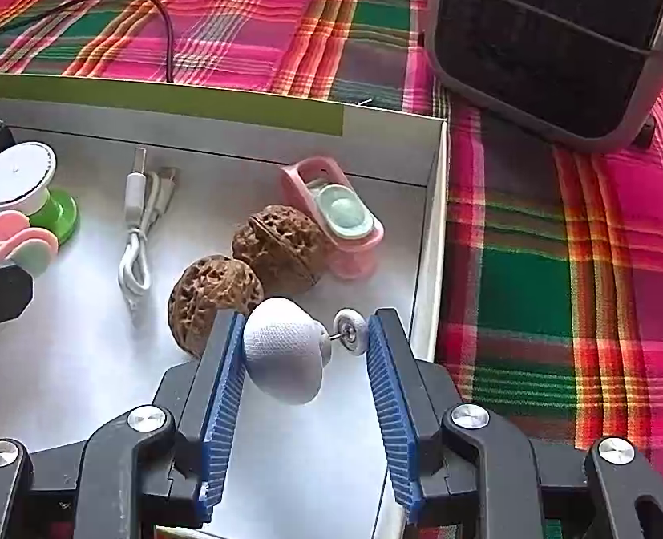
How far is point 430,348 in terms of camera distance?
0.119 meters

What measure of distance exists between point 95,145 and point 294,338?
0.508 feet

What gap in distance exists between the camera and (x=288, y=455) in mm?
137

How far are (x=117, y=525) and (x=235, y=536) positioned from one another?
7.6 cm

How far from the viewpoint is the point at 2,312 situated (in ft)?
0.401

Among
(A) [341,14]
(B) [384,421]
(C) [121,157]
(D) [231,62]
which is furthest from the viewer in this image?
(A) [341,14]

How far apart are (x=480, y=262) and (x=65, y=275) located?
155mm

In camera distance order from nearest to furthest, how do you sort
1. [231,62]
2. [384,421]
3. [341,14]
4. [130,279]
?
[384,421], [130,279], [231,62], [341,14]

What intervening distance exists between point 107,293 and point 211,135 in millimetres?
77

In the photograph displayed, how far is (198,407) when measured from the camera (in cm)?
8.5

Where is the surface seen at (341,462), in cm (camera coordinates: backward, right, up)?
(-13.6, 0.4, -5.6)

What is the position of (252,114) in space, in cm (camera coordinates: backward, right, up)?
(-18.1, -3.0, 5.9)

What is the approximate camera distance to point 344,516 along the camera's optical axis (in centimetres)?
12.7

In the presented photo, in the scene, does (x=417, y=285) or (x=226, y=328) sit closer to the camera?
(x=226, y=328)

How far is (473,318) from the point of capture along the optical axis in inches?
6.52

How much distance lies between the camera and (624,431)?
0.140m

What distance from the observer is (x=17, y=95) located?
19.3 cm

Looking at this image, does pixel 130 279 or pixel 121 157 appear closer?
pixel 130 279

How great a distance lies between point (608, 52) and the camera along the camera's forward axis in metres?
0.162

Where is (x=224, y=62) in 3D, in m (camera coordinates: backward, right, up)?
(-0.246, -0.058, 0.111)

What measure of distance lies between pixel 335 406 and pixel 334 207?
63mm

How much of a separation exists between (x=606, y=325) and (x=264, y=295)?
4.90 inches

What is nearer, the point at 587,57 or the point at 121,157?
the point at 587,57
